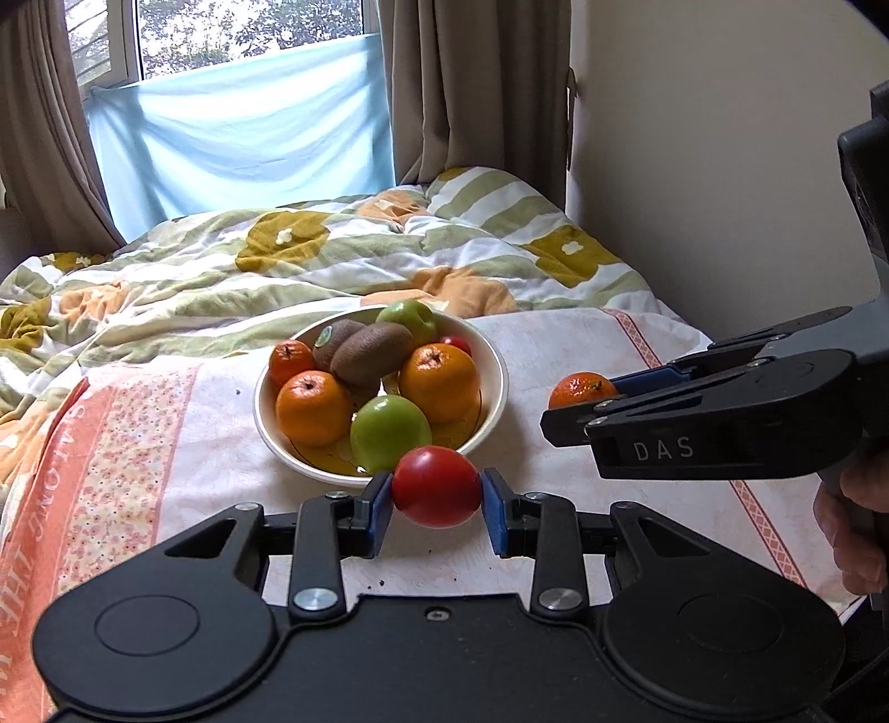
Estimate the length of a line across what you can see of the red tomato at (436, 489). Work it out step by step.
Actual size ~ 2.9 cm
Edge pixels: (436, 445), (436, 528)
Size in the image = 528 - 445 = 83 px
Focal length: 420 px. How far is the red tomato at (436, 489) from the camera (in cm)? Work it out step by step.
Depth = focal length * actual size / size in the image = 420 * 2.9 / 83 = 14.7 cm
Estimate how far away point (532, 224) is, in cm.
98.7
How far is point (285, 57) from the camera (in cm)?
101.2
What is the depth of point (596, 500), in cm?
26.8
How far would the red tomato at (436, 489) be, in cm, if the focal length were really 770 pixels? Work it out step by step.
Depth = focal length * actual size / size in the image = 770 * 2.9 / 83 = 26.9 cm
